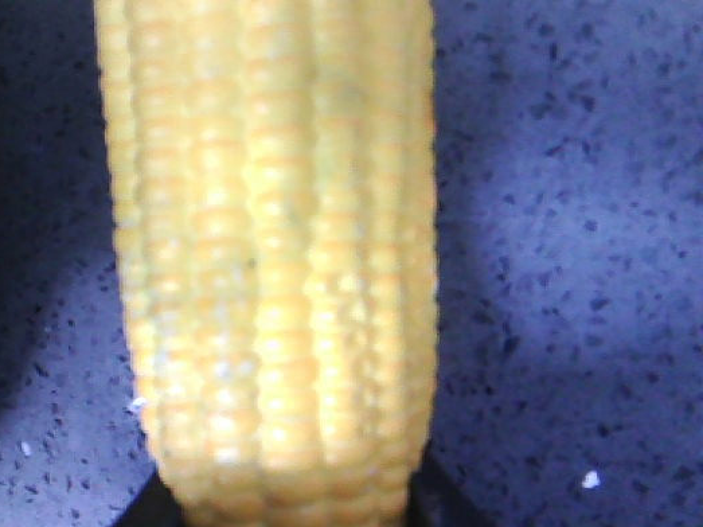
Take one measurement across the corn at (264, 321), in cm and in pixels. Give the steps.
Real size ~ 4.3 cm
Endpoints: (125, 324), (437, 319)
Size in pixels = sqrt((437 - 125)**2 + (324 - 319)**2) = 312 px
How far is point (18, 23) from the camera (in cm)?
14.3
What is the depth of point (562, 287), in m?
0.121
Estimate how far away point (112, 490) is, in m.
0.145
